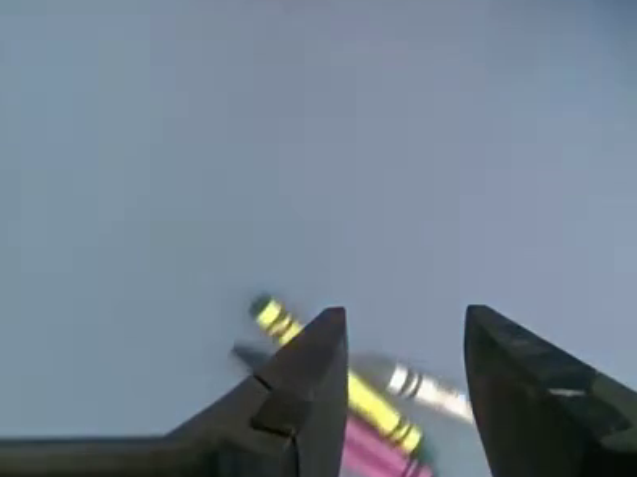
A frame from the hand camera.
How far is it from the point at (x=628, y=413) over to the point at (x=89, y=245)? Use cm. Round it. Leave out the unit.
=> 17
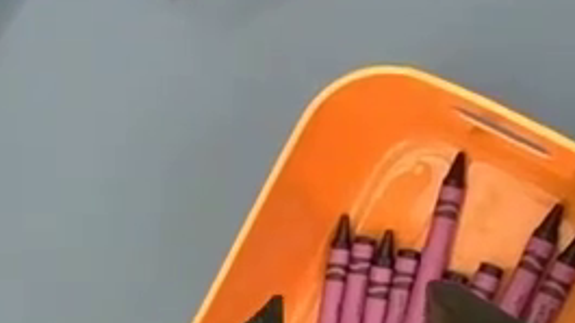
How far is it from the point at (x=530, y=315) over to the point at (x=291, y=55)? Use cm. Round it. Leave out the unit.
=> 13
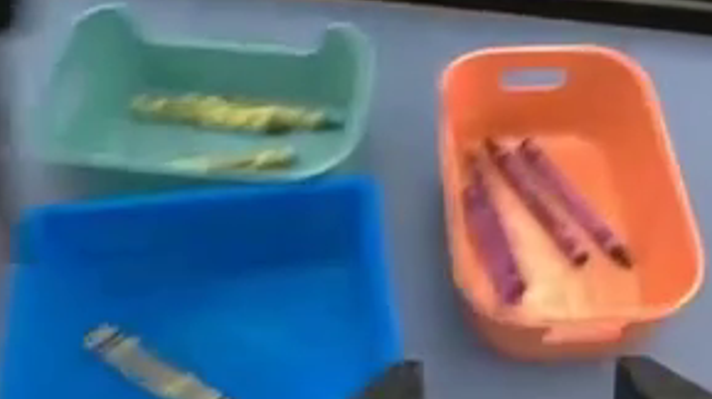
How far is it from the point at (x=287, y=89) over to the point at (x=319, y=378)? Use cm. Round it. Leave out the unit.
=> 17
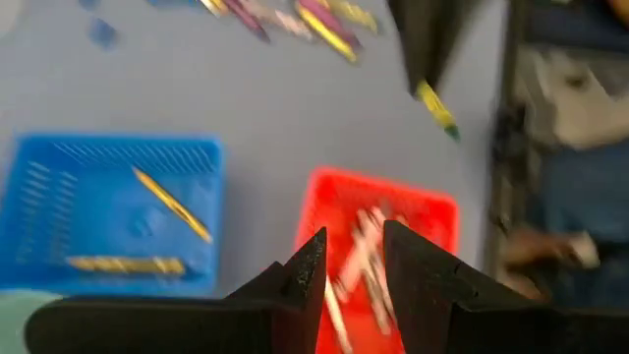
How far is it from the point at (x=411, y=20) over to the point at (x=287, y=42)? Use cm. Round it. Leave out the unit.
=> 19
